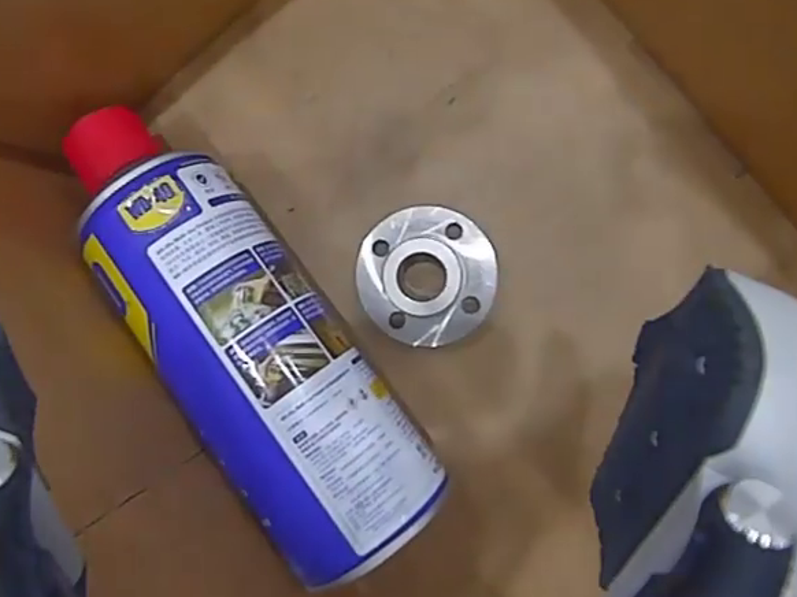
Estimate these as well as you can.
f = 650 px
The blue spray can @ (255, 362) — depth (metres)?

Approximately 0.217 metres.

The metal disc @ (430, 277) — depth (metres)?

Approximately 0.264 metres.

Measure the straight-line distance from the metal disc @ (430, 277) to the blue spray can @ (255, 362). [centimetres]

Approximately 8.5 centimetres.

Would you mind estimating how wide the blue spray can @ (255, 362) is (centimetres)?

Approximately 6.3 centimetres.

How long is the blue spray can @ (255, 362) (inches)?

Approximately 7.6 inches.

